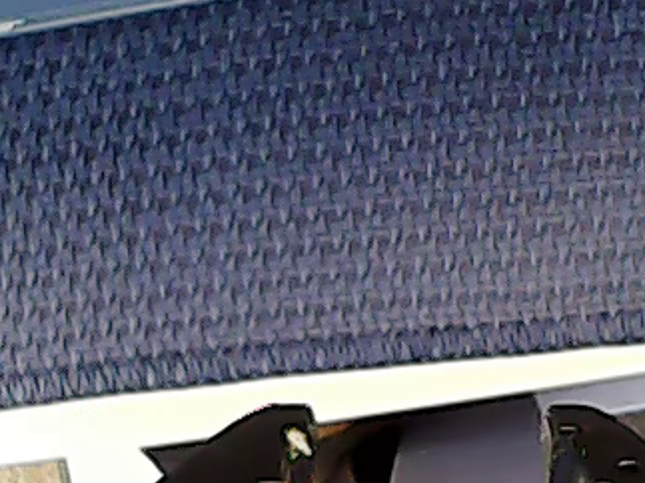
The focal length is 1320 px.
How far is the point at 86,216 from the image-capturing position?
1.016 ft

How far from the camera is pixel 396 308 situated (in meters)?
0.308

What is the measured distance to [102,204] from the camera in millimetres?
309

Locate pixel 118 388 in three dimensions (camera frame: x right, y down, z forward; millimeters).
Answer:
(-49, 35, 317)

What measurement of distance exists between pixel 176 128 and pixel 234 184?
0.061 ft

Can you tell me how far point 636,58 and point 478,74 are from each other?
0.036m

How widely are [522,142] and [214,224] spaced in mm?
74

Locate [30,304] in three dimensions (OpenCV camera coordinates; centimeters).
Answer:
(-6.9, 1.5, 31.4)

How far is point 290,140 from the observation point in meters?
0.303

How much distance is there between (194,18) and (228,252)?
55 mm

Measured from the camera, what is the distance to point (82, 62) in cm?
30.4

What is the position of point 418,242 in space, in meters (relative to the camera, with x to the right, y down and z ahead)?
(0.022, 0.000, 0.305)

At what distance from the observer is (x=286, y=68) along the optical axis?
301mm

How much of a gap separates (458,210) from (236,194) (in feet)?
0.169

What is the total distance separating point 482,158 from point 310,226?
0.140 feet

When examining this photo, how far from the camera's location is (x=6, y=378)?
0.319 metres

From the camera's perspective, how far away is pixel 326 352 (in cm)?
31.2

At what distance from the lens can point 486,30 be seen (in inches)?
11.66
